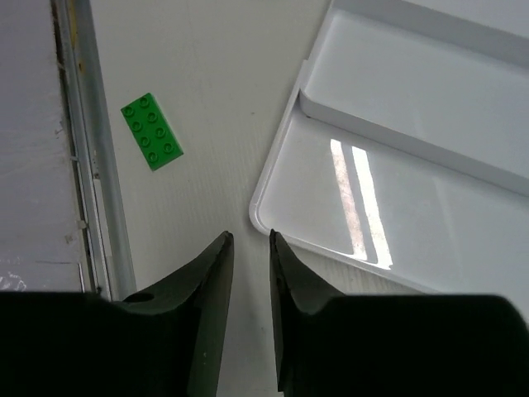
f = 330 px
end effector tip to the green brick distance:
7.5 inches
